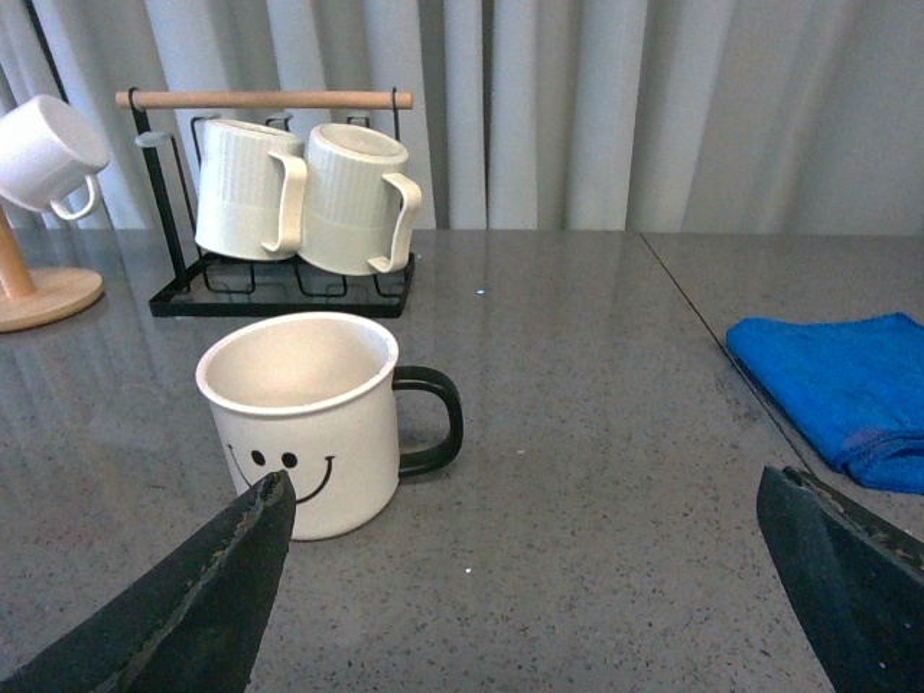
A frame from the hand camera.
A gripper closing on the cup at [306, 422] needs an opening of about 11cm.
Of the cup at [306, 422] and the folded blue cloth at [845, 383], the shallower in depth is the cup.
